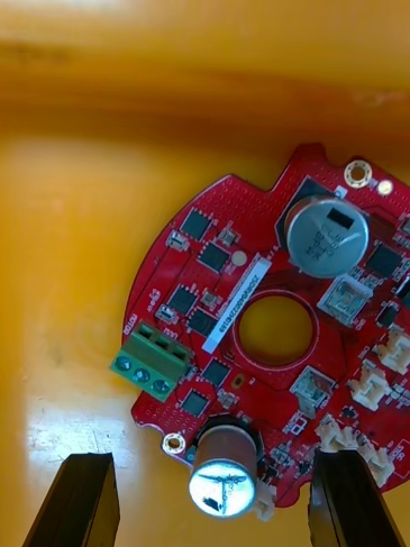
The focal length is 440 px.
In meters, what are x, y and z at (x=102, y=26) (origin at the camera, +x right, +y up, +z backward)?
(-0.022, 0.054, -0.094)

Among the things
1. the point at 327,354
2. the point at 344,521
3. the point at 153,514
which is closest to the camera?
the point at 344,521

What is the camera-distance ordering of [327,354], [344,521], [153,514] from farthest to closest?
[153,514] > [327,354] > [344,521]

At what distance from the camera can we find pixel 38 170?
0.104m

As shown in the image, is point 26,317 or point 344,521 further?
point 26,317

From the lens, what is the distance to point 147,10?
0.093 metres

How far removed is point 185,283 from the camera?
109 mm

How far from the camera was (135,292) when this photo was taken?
0.365ft

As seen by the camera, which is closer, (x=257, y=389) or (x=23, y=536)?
(x=257, y=389)

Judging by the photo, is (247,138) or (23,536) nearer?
(247,138)

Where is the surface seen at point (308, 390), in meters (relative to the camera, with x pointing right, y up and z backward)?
(0.026, -0.030, -0.112)

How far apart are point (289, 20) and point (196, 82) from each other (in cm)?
2.4

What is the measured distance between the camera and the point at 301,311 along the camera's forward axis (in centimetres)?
11.1

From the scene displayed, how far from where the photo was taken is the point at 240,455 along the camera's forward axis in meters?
0.107

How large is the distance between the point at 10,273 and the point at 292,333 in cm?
7.3

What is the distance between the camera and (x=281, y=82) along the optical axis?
99mm

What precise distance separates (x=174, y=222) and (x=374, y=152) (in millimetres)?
51

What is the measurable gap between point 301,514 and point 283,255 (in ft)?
0.289

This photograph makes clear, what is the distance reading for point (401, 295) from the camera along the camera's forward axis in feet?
0.339

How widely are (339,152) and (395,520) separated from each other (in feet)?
0.392

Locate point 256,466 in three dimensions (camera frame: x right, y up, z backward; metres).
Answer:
(0.013, -0.048, -0.110)

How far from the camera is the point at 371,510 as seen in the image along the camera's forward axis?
0.088 m
